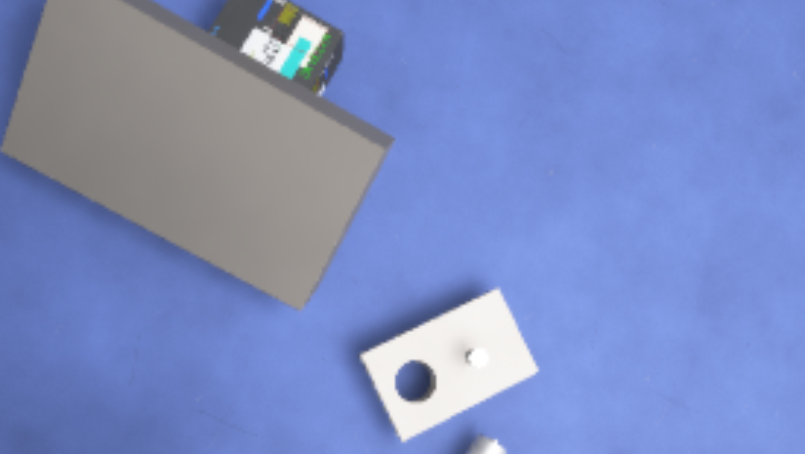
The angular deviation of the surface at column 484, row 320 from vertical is 90 degrees.
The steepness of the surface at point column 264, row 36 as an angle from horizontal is 0 degrees.
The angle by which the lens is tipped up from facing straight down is 13 degrees.
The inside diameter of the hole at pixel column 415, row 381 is 2 cm.
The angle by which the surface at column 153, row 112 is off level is 29 degrees.
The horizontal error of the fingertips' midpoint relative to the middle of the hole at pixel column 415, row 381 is 4 cm.
